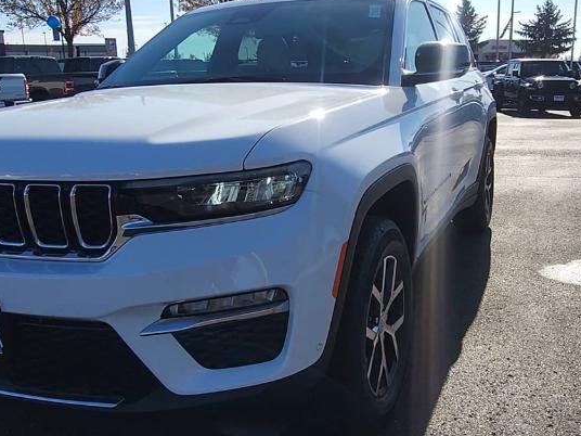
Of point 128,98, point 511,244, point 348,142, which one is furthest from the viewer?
point 511,244

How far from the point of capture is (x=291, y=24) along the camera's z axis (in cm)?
349

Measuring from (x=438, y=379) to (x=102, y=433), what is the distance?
1.55 meters

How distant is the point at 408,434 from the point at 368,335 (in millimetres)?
484

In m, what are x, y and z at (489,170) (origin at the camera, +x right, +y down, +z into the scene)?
(1.75, -0.41, 5.53)

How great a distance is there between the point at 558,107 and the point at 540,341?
56.5 feet

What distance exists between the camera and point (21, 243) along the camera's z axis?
2051mm

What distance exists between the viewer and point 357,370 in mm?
2296

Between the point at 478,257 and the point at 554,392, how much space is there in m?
2.11

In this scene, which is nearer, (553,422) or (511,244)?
(553,422)

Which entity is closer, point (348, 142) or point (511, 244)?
point (348, 142)

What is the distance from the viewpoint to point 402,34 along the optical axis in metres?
3.32

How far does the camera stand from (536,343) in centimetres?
341

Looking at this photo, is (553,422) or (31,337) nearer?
(31,337)

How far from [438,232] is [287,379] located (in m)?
1.99

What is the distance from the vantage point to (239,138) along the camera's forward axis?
1.98 metres

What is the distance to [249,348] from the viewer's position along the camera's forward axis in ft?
6.47

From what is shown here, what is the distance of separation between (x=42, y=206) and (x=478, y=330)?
99.7 inches

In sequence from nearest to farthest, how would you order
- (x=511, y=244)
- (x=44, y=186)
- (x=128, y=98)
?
(x=44, y=186), (x=128, y=98), (x=511, y=244)

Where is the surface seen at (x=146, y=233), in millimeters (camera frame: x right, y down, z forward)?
(-426, 46, 1908)

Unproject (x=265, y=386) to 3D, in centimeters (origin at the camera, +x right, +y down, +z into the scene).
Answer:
(-8, 51, 195)

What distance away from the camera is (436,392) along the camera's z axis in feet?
9.66

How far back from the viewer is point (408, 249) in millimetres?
2891
